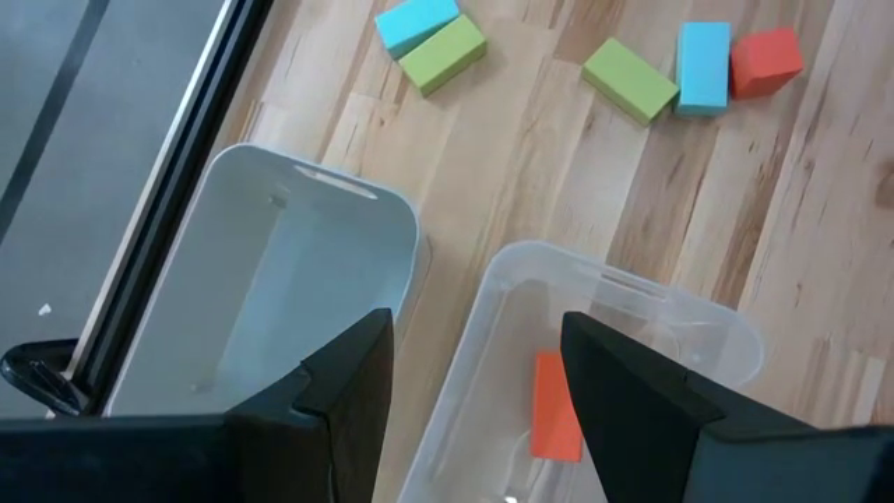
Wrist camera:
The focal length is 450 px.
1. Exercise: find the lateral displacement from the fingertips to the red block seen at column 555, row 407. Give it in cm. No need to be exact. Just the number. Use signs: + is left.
-5
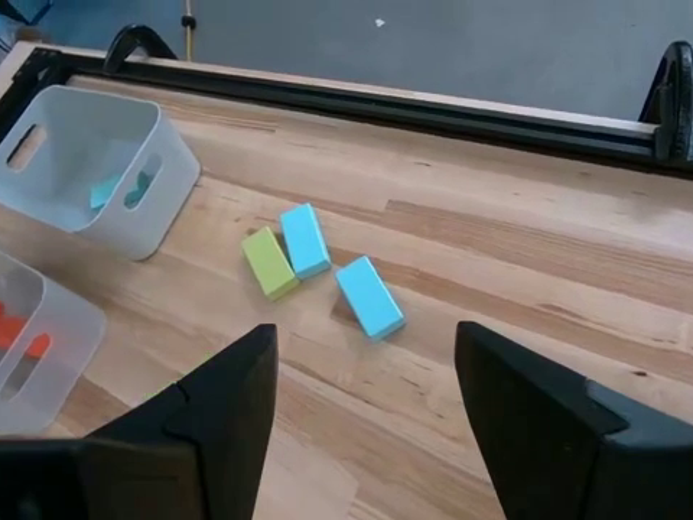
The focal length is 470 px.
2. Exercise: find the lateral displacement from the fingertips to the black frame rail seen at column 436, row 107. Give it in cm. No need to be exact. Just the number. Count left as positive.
-8
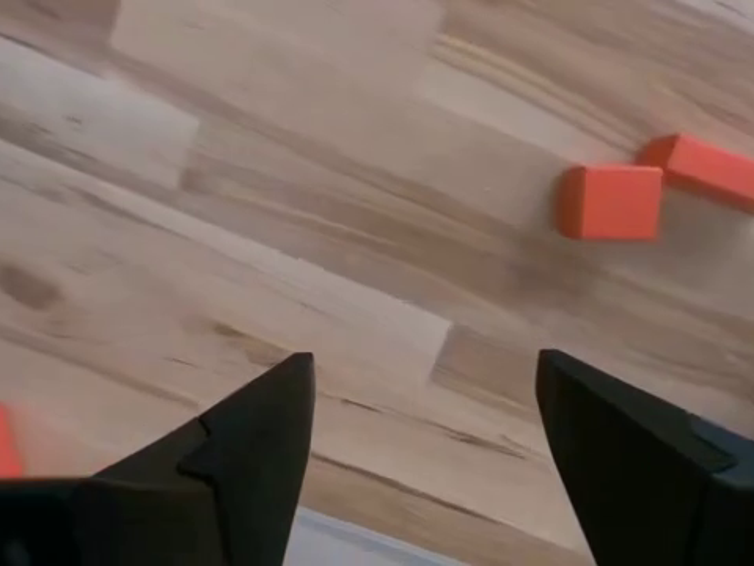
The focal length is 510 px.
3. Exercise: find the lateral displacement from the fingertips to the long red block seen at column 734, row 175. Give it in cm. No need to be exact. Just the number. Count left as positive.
-13
